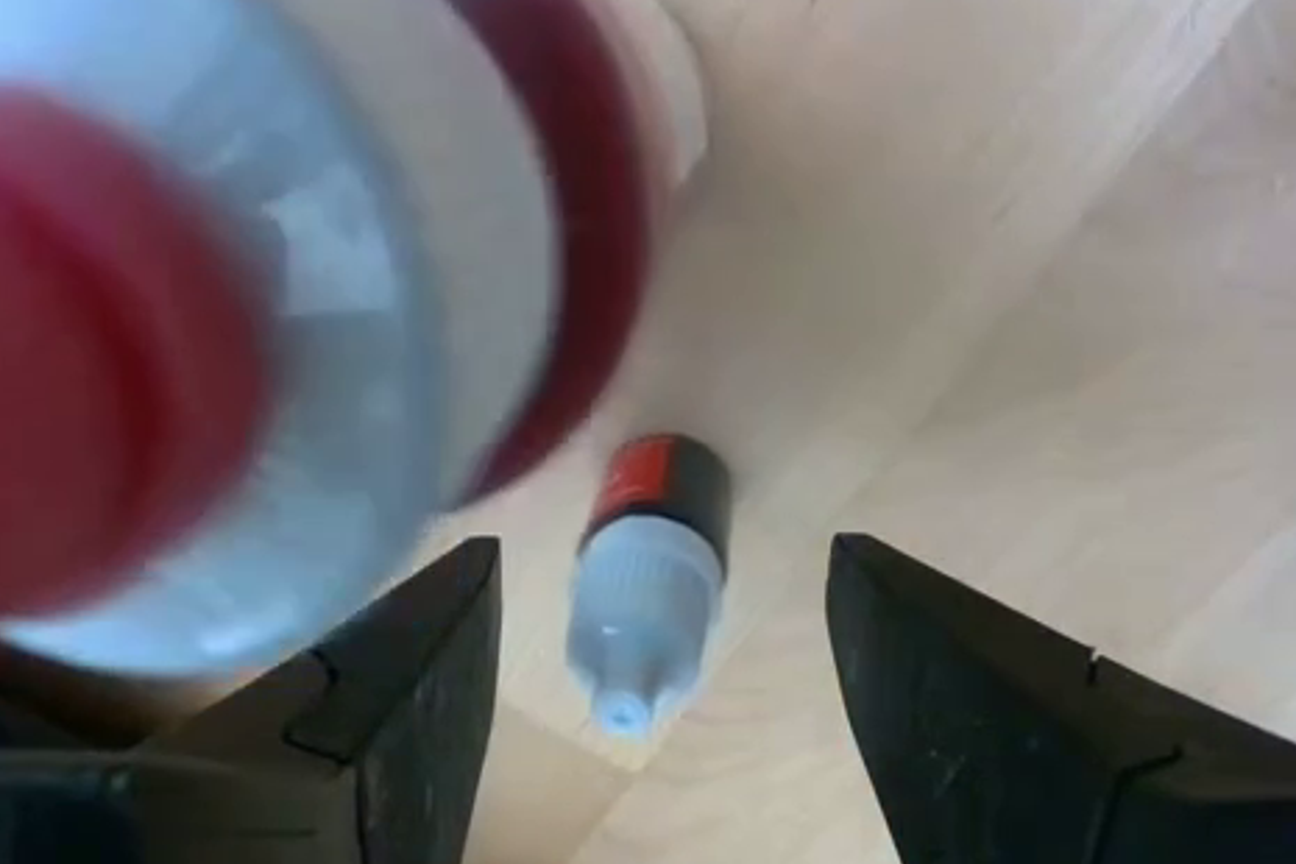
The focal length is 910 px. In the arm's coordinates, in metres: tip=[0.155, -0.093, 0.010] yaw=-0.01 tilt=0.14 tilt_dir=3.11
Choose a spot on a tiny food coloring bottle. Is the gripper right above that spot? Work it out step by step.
Tiny food coloring bottle: at (656, 536)
Where the gripper would land: (637, 574)
Offset right in the image ≈ 0.003 m
Offset up in the image ≈ 0.007 m
Image right, in the arm's axes = (cos(yaw), sin(yaw)) = (cos(-0.01), sin(-0.01)) = (1.000, -0.010)
Image up, in the arm's axes = (-sin(yaw), cos(yaw)) = (0.010, 1.000)
Move = offset right × image right + offset up × image up = 0.003 × (1.000, -0.010) + 0.007 × (0.010, 1.000) = (0.003, 0.007) m
New position = tip + move = (0.155, -0.093) + (0.003, 0.007) = (0.158, -0.086) m
Length of the move = √(0.003² + 0.007²) = 0.008 m
Lined up (within 0.02 m)? 0.008 < 0.02, so yes
